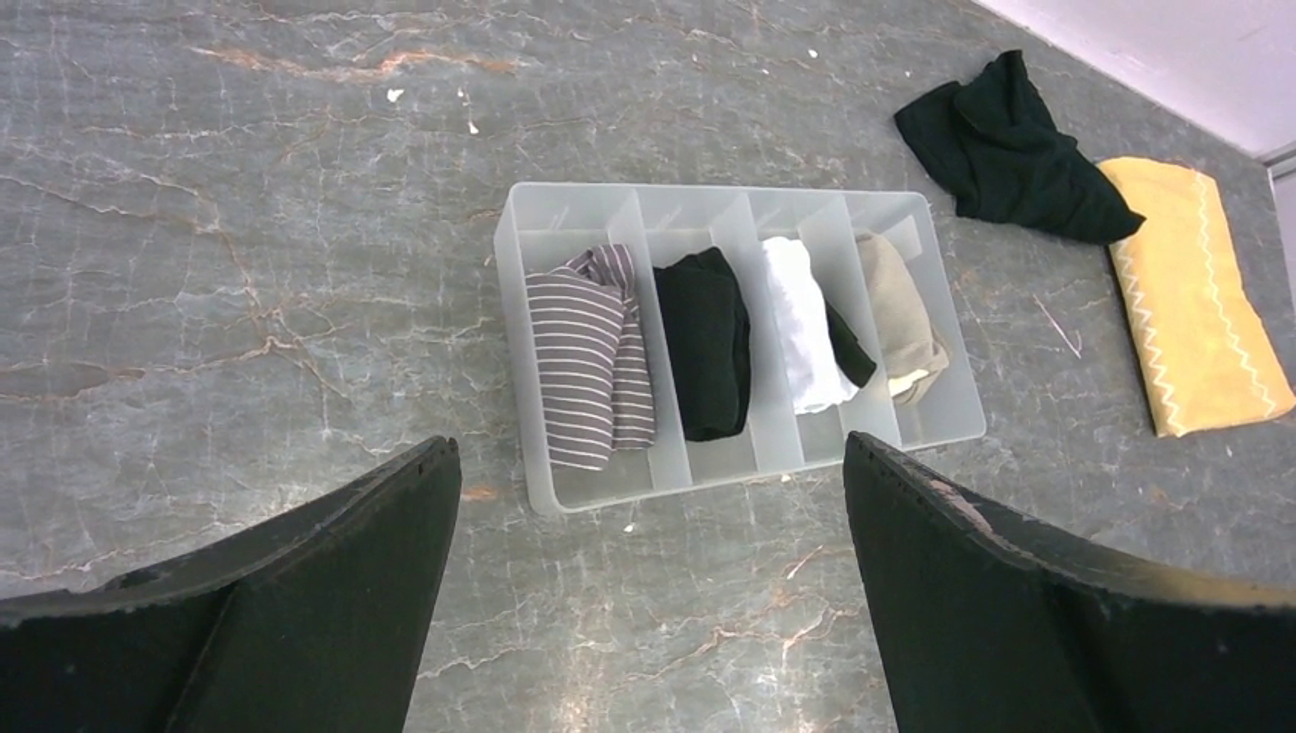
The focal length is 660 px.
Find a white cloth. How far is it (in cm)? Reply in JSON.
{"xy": [821, 385], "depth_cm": 37.9}
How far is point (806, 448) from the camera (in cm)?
43.7
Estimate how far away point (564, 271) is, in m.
0.337
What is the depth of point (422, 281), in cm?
36.7
